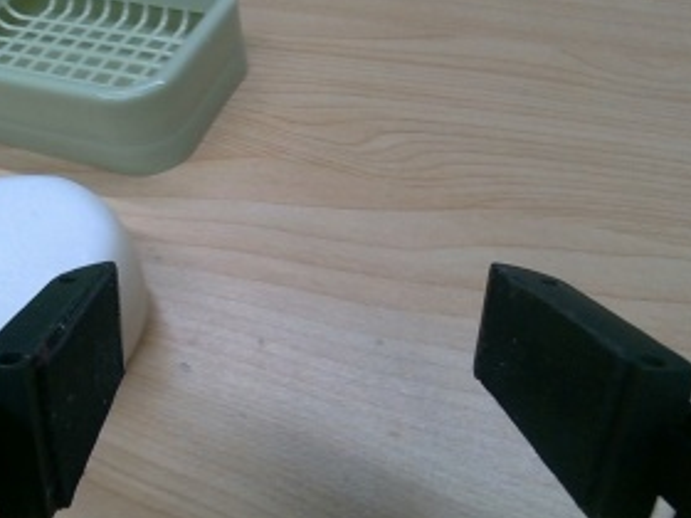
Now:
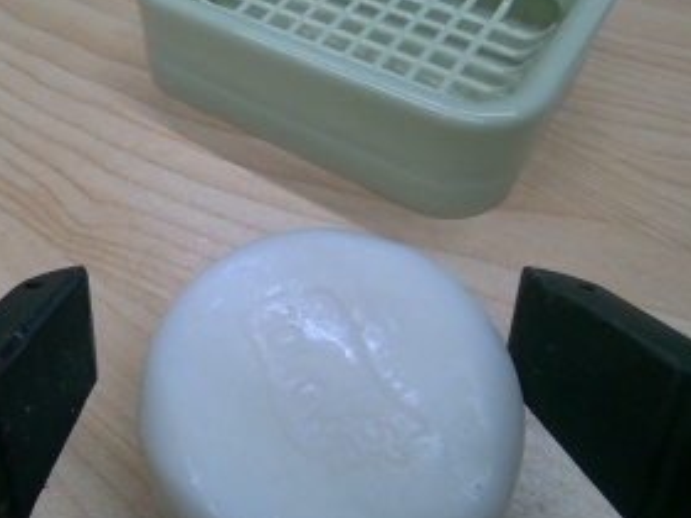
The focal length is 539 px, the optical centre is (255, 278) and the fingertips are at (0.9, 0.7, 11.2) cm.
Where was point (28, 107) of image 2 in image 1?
out of view
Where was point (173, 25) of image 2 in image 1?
out of view
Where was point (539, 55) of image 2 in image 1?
[179, 50]
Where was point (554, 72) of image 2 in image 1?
[181, 57]
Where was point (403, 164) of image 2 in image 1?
[100, 140]
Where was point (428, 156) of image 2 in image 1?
[109, 129]
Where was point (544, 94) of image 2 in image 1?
[171, 72]
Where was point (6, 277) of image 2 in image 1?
out of view
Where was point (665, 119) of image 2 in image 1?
[306, 85]
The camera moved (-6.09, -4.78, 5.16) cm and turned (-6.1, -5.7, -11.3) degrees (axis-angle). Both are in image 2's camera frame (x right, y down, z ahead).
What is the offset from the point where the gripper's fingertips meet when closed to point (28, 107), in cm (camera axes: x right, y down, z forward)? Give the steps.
Same point in image 1: out of view, so can't triangulate
Depth by eye ~ 17.6 cm
Right of the camera = (x - centre x) * depth / focal length = (28 - 255) * 17.6 / 539 = -7.4 cm
Down from the camera = (y - centre y) * depth / focal length = (107 - 278) * 17.6 / 539 = -5.6 cm
From the fingertips = (right, down, depth) - fingertips = (-7.4, -5.6, 17.6) - (0.9, 0.7, 11.2) = (-8.3, -6.3, 6.4) cm
Is that point where the fingertips would close? no
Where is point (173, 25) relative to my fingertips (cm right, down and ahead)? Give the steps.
Same point in image 1: out of view, so can't triangulate
Depth by eye ~ 14.9 cm
Right of the camera = (x - centre x) * depth / focal length = (173 - 255) * 14.9 / 539 = -2.3 cm
Down from the camera = (y - centre y) * depth / focal length = (25 - 278) * 14.9 / 539 = -7.0 cm
From the fingertips = (right, down, depth) - fingertips = (-2.3, -7.0, 14.9) - (0.9, 0.7, 11.2) = (-3.2, -7.7, 3.7) cm
Is that point where the fingertips would close? no
